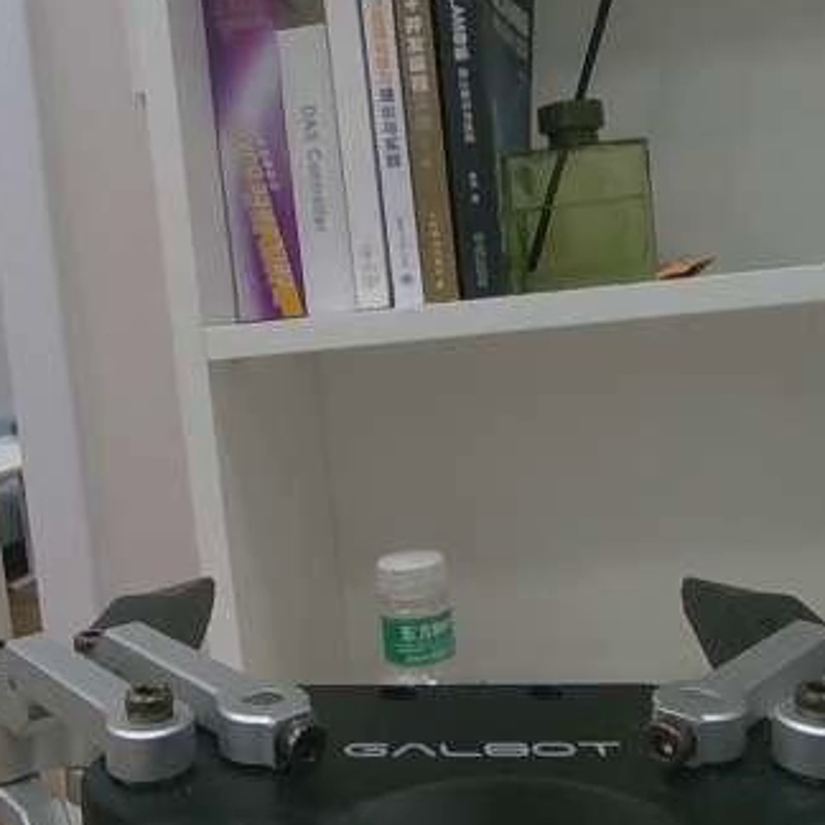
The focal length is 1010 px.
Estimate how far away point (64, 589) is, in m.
0.832
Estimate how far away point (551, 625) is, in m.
0.766
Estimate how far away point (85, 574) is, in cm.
82.8
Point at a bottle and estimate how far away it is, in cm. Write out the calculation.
Position in the image: (413, 589)
Edge pixels: (382, 620), (451, 614)
Size in pixels = sqrt((451 - 382)^2 + (620 - 614)^2) = 69 px
Actual size ≈ 3.8 cm
Distance from the camera = focal length * actual size / size in pixels = 1010 * 3.8 / 69 = 55.6 cm
